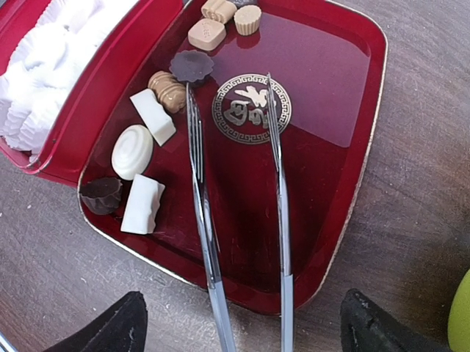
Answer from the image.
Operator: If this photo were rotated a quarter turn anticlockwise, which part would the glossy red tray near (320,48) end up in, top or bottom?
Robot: top
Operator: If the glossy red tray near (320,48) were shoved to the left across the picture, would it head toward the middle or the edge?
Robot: the middle
